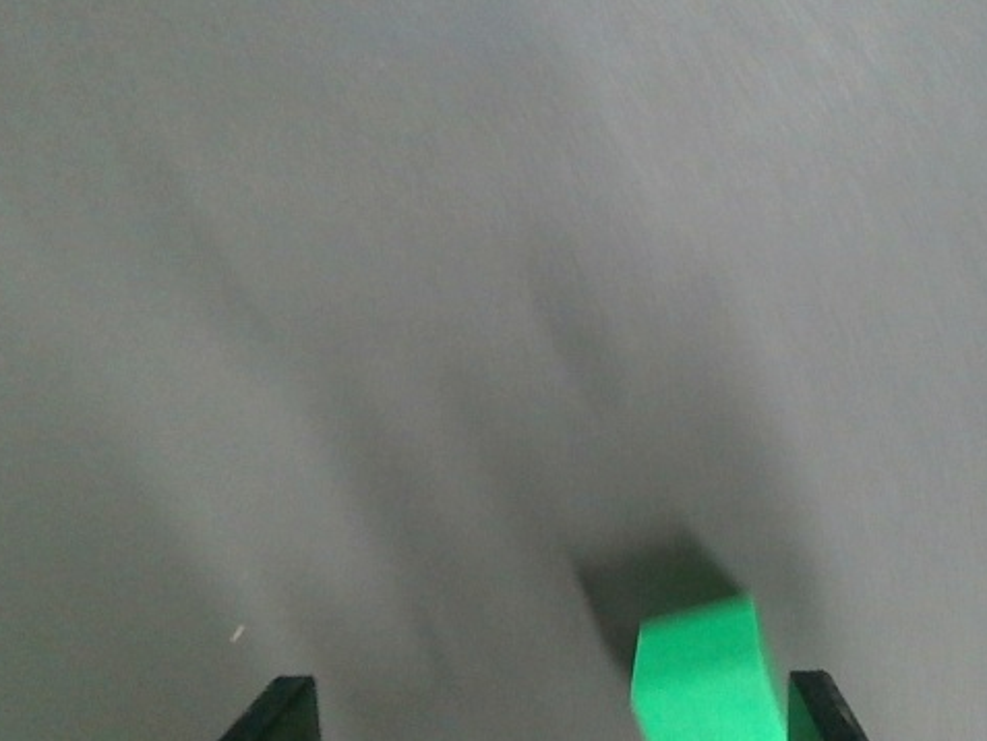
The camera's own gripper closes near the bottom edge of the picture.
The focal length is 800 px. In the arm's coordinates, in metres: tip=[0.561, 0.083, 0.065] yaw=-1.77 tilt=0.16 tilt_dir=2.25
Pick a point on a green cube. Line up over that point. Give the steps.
Green cube: pixel (708, 704)
Where the gripper would land: (596, 584)
Gap right in the image ≈ 0.032 m
Gap up in the image ≈ -0.017 m
Image right, in the arm's axes = (cos(yaw), sin(yaw)) = (cos(-1.77), sin(-1.77)) = (-0.198, -0.980)
Image up, in the arm's axes = (-sin(yaw), cos(yaw)) = (0.980, -0.198)
Move = gap right × image right + gap up × image up = 0.032 × (-0.198, -0.980) + (-0.017) × (0.980, -0.198) = (-0.023, -0.028) m
Goal = tip + move = (0.561, 0.083) + (-0.023, -0.028) = (0.538, 0.055) m
Length of the move = √((-0.023)² + (-0.028)²) = 0.036 m
Lined up already (within 0.02 m)? 0.036 ≥ 0.02, so no
